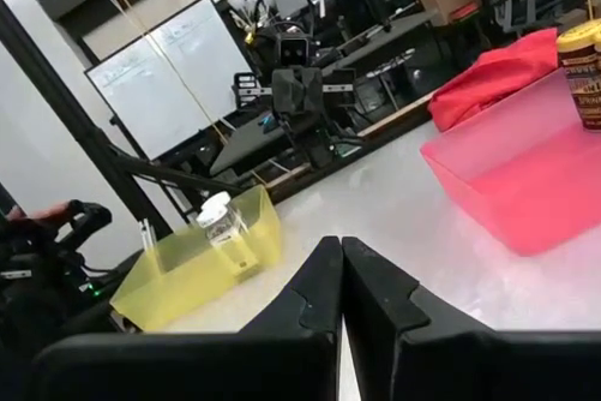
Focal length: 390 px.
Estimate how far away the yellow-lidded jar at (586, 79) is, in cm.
40.8
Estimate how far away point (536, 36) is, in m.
0.621
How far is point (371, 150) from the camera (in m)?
0.760
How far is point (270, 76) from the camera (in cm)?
60.1
